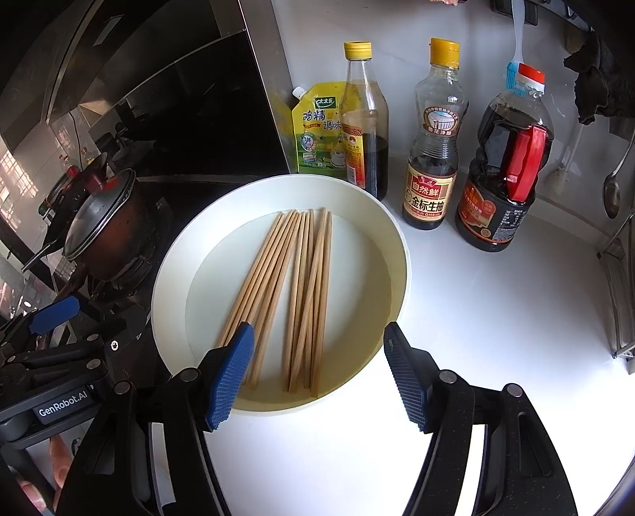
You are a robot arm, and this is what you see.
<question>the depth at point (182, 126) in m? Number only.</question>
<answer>0.401</answer>
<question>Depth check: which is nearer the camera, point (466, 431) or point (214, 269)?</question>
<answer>point (466, 431)</answer>
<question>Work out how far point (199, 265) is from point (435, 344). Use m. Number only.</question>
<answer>0.329</answer>
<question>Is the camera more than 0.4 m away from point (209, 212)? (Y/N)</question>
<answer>N.</answer>
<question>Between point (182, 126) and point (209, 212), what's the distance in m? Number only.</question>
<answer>0.285</answer>
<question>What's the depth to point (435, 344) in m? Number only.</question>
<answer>0.245</answer>
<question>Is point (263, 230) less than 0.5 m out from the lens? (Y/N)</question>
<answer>Y.</answer>
